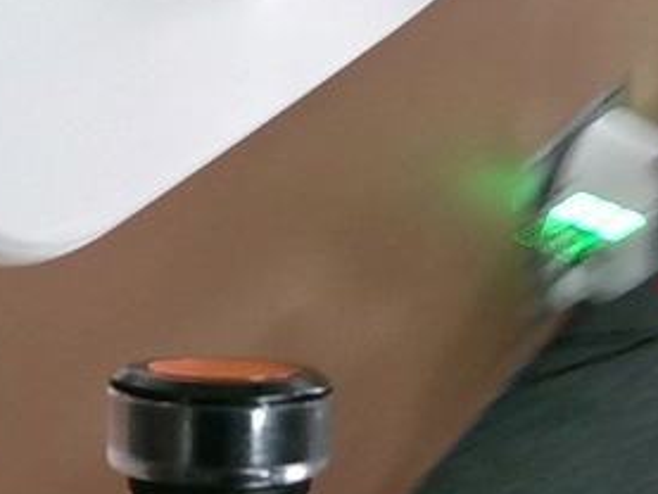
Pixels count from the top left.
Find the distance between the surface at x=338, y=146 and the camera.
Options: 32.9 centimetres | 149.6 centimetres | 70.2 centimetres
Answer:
70.2 centimetres
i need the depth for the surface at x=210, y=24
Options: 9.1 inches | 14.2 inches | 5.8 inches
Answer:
14.2 inches
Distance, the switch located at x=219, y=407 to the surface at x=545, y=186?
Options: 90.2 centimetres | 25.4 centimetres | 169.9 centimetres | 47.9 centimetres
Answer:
90.2 centimetres
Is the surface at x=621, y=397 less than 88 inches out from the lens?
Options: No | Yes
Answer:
Yes
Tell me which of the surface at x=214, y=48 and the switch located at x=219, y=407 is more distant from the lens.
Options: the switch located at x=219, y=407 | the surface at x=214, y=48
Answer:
the surface at x=214, y=48
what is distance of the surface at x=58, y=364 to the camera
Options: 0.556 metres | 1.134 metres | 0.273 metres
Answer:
0.556 metres
